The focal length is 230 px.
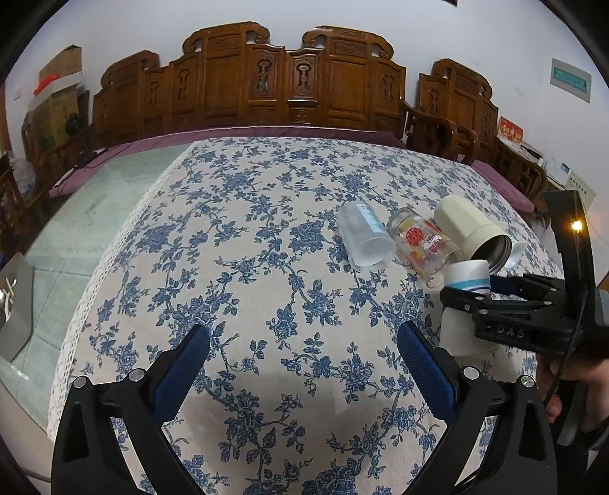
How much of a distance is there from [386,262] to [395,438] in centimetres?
21.7

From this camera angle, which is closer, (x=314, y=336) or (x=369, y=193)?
(x=314, y=336)

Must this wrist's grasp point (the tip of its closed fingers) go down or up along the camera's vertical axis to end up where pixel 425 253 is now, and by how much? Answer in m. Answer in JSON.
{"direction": "up", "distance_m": 0.041}

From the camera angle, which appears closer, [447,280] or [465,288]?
[465,288]

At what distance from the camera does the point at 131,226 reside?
32.0cm

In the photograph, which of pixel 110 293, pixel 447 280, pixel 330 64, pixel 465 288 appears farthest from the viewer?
pixel 330 64

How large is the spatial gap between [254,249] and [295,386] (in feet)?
0.59

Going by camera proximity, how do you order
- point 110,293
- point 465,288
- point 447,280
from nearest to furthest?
1. point 465,288
2. point 447,280
3. point 110,293

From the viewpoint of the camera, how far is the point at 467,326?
0.532ft

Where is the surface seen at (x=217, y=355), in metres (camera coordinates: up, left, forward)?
(-0.092, 0.083, 0.200)

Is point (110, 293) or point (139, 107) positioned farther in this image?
point (139, 107)

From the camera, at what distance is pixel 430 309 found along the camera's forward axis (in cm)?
25.1

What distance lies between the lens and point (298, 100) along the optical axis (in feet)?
3.53

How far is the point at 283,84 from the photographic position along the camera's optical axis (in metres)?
1.02

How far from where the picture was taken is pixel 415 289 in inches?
10.68

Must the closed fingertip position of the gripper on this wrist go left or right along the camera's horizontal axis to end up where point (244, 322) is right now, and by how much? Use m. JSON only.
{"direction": "left", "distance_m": 0.060}

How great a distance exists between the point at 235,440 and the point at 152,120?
1.63 m

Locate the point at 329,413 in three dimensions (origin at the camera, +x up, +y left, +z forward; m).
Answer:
(-0.134, -0.022, 0.170)

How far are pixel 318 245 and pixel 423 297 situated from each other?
0.15 metres

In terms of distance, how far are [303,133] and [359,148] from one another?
52.6 centimetres

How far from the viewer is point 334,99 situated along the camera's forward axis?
3.529 feet

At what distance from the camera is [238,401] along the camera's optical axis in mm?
171

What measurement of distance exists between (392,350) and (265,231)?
228 mm

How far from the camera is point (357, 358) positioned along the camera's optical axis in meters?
0.21

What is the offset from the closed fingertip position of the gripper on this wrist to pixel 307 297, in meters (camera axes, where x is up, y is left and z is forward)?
(-0.007, -0.004, 0.126)

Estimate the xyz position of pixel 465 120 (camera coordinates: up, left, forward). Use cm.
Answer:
(92.1, -107.6, 107.6)

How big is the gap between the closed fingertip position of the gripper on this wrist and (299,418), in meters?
0.11
